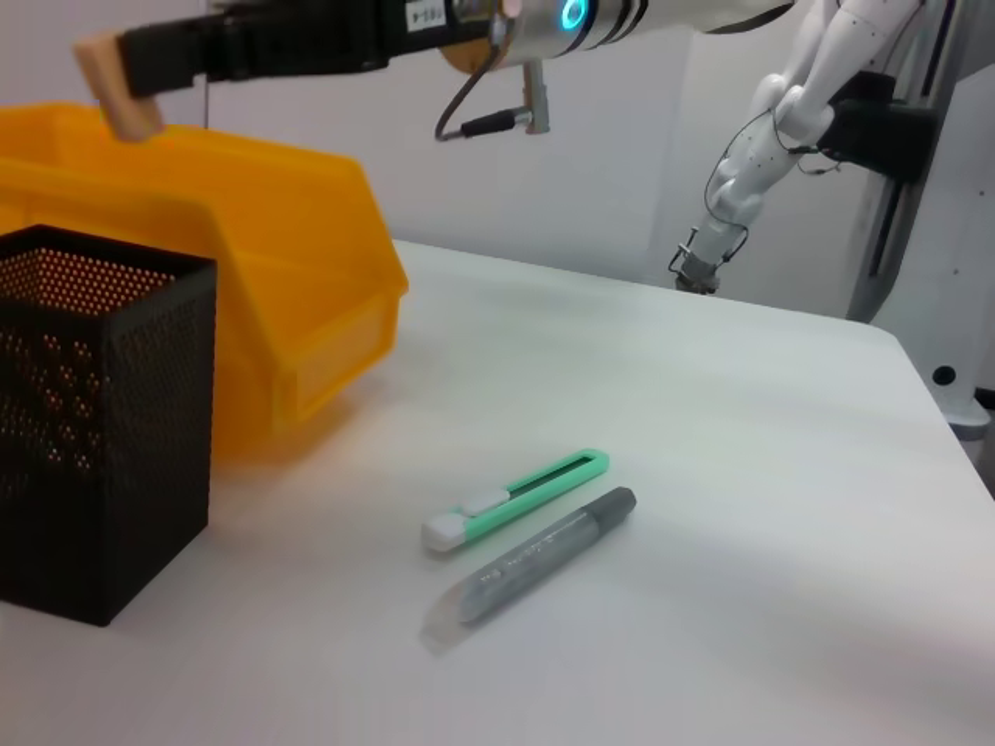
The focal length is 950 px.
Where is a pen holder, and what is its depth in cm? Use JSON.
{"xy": [86, 421], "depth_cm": 28.7}
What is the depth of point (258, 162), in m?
0.49
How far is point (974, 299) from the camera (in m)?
1.94
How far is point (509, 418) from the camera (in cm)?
50.7
